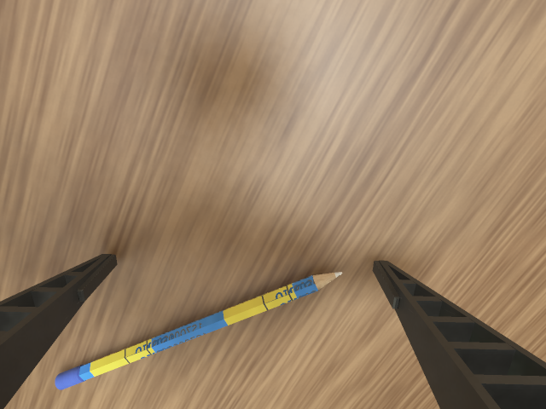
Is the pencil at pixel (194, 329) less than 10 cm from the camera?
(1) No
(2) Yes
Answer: (1) No
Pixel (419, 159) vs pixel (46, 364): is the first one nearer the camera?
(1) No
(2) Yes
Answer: (2) Yes
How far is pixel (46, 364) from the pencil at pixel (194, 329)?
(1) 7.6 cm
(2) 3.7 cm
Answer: (1) 7.6 cm
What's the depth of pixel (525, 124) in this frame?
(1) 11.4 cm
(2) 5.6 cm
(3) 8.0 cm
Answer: (1) 11.4 cm
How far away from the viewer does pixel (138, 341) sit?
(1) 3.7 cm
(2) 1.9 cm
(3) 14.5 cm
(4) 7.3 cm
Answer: (3) 14.5 cm
